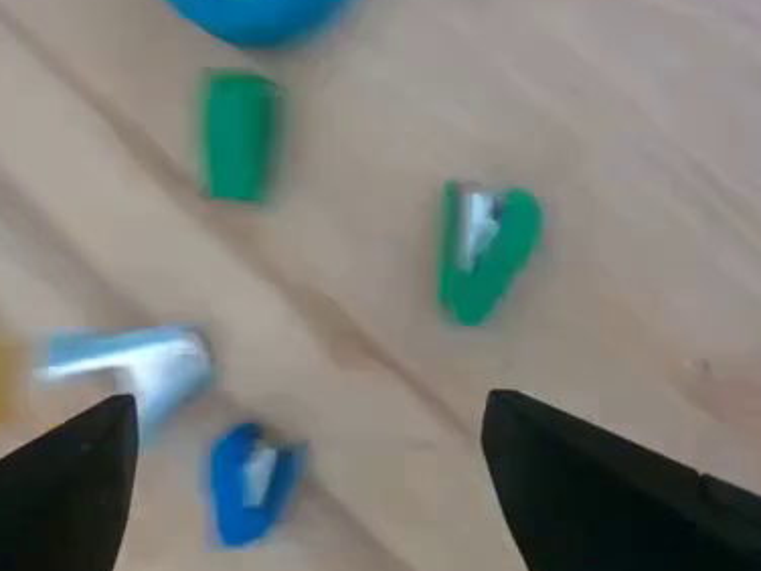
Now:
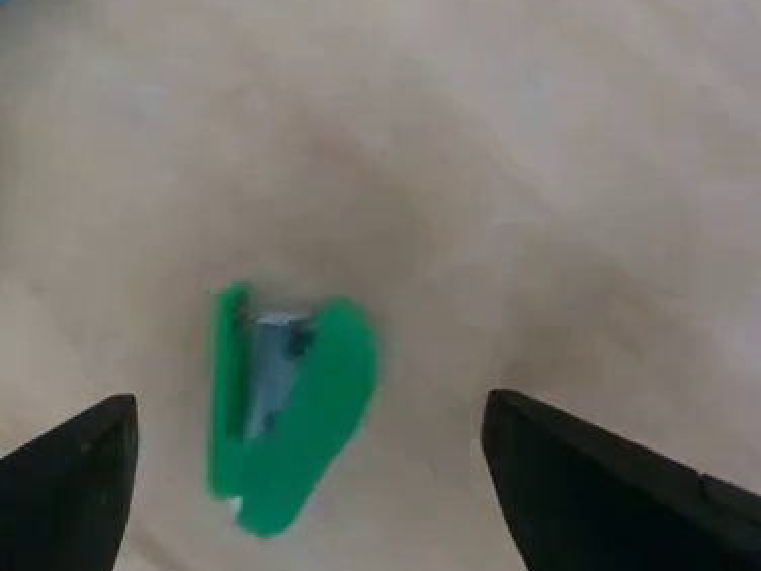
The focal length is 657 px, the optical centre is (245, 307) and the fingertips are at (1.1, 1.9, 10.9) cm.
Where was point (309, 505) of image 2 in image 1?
[499, 305]
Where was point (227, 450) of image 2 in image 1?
[443, 272]
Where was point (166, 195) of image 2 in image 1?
[413, 134]
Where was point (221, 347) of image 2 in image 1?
[445, 215]
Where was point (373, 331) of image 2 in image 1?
[540, 208]
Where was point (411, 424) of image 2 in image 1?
[562, 267]
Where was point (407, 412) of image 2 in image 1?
[560, 256]
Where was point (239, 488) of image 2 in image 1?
[454, 298]
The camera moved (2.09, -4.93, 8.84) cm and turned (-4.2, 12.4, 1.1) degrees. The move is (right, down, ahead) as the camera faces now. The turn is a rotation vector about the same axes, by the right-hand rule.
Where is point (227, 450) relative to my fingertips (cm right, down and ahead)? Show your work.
In image 1: (443, 272)
Lens distortion: small
With the camera's turn undone = (443, 272) rotated by (4.2, -12.4, -1.1) degrees = (295, 223)
Disparity in y = 223 - 450 = -227 px
Pixels from centre = 223 - 307 = -84 px
Depth = (focal length * move down - pixels from centre * move ahead) / disparity = (657 * (-4.93) - (-84) * 8.84) / (-227) = (-3239.01 - (-742.56)) / (-227) = -2496.45 / (-227) = 11.0 cm
Right of the camera = (x - centre x) * depth / focal length = (227 - 245) * 11.0 / 657 = -0.3 cm
Down from the camera = (y - centre y) * depth / focal length = (450 - 307) * 11.0 / 657 = 2.4 cm
Offset = (right, down, depth) - fingertips = (-0.3, 2.4, 11.0) - (1.1, 1.9, 10.9) = (-1.4, 0.5, 0.1) cm
Between the fingers? yes
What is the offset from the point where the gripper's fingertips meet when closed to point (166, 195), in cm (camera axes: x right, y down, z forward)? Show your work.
In image 1: (413, 134)
Lens distortion: small
With the camera's turn undone = (413, 134) rotated by (4.2, -12.4, -1.1) degrees = (266, 86)
Disparity in y = 86 - 195 = -109 px
Pixels from centre = 86 - 307 = -221 px
Depth = (focal length * move down - pixels from centre * move ahead) / disparity = (657 * (-4.93) - (-221) * 8.84) / (-109) = (-3239.01 - (-1953.64)) / (-109) = -1285.37 / (-109) = 11.8 cm
Right of the camera = (x - centre x) * depth / focal length = (166 - 245) * 11.8 / 657 = -1.4 cm
Down from the camera = (y - centre y) * depth / focal length = (195 - 307) * 11.8 / 657 = -2.0 cm
Offset = (right, down, depth) - fingertips = (-1.4, -2.0, 11.8) - (1.1, 1.9, 10.9) = (-2.5, -3.9, 0.9) cm
Between the fingers? no
